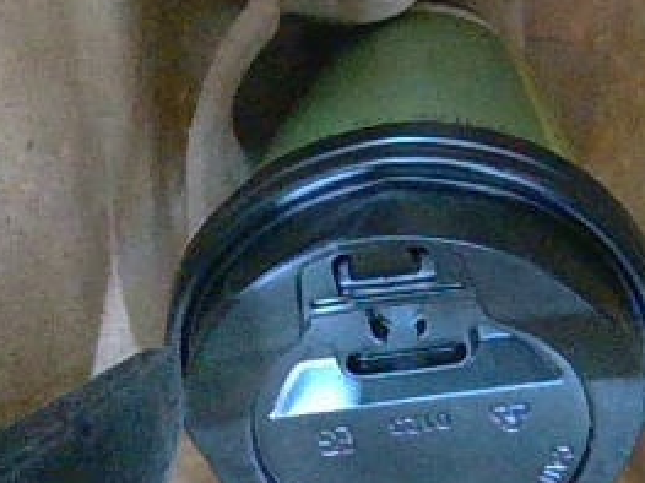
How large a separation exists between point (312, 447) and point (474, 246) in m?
0.045

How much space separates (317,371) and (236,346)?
0.013 metres

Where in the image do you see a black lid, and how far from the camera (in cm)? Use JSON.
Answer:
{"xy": [420, 359], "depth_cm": 14.7}

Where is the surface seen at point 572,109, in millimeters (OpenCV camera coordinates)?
(74, -39, 279)

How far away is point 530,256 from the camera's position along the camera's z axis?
13.7cm

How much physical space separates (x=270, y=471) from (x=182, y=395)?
0.065ft

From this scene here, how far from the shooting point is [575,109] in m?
0.278

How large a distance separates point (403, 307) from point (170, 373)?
0.117ft

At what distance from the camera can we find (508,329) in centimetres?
14.3

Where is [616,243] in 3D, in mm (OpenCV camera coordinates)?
(46, 0, 147)

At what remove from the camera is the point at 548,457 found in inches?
6.06

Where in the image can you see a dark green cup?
(410, 89)

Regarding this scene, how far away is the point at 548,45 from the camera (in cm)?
27.1

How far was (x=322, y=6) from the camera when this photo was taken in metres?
0.234

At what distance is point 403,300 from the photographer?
14.2cm

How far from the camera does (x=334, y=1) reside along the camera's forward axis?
9.17 inches
